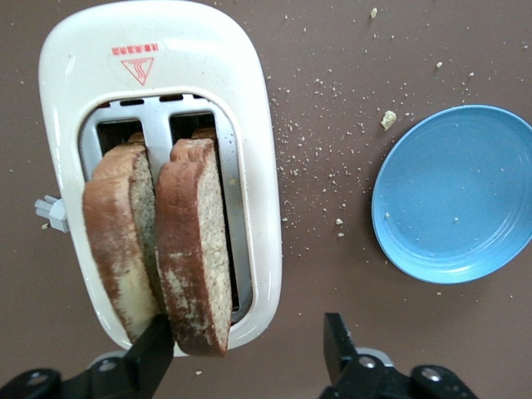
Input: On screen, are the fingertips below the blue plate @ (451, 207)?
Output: yes
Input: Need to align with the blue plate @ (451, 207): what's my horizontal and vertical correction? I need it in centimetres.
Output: right: 21.9 cm, up: 4.0 cm
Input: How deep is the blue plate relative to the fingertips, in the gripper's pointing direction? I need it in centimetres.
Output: roughly 20.6 cm
